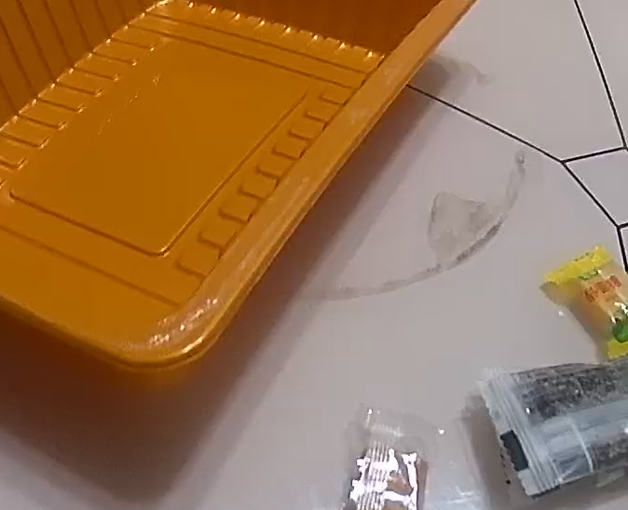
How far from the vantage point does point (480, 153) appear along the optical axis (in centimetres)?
31.7

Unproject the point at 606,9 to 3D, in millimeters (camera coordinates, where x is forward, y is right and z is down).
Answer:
(437, 199, -180)

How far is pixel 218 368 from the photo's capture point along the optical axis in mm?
236

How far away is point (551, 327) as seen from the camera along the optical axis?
0.253 m

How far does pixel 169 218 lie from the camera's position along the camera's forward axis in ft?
0.908

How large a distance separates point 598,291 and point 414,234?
0.077 meters

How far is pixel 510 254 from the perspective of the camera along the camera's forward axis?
0.276m

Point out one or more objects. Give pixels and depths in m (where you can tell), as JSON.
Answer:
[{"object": "yellow candy", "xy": [603, 299], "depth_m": 0.247}, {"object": "seaweed pack", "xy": [600, 428], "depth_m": 0.197}, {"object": "round white table", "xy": [552, 64], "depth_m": 0.377}, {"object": "small clear-wrapped brown candy", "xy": [385, 479]}, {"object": "empty orange tray", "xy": [141, 140], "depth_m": 0.309}]

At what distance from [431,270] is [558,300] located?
5.1 cm

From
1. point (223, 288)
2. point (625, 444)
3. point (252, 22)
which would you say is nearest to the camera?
point (223, 288)

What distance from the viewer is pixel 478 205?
293 millimetres

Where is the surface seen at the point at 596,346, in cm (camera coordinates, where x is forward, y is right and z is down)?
(24.8, 10.8, 3.3)

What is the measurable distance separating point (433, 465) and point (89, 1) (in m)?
0.294

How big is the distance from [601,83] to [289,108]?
0.183 m

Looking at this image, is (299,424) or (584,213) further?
(584,213)

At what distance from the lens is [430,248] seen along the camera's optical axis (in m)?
0.275

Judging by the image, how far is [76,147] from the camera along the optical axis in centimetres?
30.5

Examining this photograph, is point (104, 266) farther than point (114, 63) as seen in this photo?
No
